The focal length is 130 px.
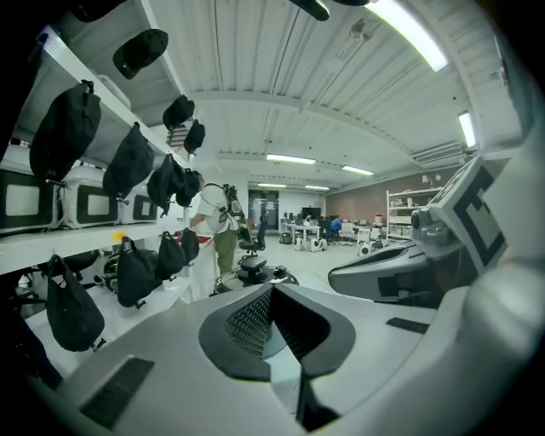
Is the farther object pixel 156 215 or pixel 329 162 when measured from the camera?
pixel 329 162

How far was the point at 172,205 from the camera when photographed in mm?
3618

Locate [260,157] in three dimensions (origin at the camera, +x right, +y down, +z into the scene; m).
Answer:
(-0.310, -1.812, 3.566)

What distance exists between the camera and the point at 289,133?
98.63 inches

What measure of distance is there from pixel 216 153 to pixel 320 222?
13.915 ft

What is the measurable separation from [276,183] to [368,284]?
5155 millimetres

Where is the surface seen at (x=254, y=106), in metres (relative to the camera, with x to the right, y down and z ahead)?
(-0.273, -1.885, 1.722)

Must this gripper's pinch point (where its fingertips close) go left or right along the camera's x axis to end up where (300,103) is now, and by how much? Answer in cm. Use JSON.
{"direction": "right", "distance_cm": 44.1}

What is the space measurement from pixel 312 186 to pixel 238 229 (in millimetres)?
4378

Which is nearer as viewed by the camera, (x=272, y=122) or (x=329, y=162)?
(x=272, y=122)

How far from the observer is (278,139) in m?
2.75

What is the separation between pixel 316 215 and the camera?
5070 mm

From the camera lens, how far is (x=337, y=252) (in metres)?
3.67

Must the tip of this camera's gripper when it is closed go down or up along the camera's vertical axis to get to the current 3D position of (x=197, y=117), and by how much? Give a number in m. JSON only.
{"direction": "up", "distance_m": 0.892}

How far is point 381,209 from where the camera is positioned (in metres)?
3.90

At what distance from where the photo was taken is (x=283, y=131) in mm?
2451

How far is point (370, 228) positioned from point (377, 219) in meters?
0.42

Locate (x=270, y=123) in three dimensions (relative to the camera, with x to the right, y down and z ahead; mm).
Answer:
(-7, -1894, 2208)

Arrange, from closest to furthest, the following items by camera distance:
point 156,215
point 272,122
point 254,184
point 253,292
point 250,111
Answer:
point 253,292, point 156,215, point 250,111, point 272,122, point 254,184

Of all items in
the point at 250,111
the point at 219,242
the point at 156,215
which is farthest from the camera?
the point at 250,111

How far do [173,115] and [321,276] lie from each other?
2814 mm

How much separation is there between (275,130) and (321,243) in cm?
342.6

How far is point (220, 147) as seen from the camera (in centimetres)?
307.7

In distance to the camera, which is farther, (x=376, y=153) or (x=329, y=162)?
(x=329, y=162)

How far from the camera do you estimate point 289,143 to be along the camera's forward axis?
2.92m

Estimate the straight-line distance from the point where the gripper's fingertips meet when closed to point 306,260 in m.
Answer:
3.29

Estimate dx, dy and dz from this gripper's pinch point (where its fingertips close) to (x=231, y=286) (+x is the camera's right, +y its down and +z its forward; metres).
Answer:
(-0.118, 0.134, 0.219)
